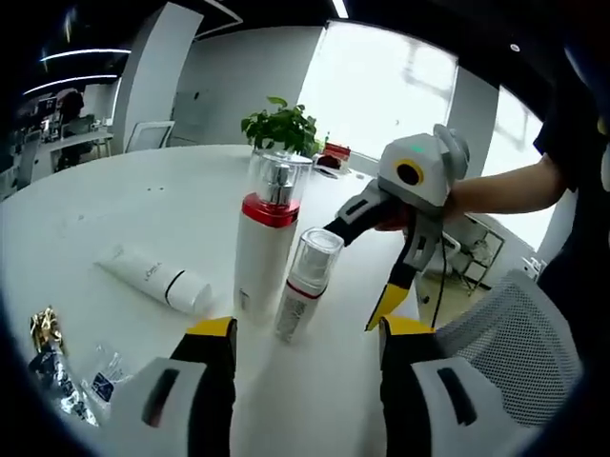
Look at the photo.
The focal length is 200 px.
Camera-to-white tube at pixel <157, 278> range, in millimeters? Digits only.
162
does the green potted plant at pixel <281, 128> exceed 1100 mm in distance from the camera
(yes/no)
no
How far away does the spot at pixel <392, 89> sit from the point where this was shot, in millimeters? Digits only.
1837
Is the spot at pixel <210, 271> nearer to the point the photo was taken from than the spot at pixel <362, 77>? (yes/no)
yes
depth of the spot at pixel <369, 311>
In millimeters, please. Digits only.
252
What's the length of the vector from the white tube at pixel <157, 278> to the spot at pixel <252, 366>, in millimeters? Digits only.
130
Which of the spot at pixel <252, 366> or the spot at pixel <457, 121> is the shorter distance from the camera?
spot at pixel <252, 366>
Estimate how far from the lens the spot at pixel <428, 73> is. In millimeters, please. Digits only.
1586
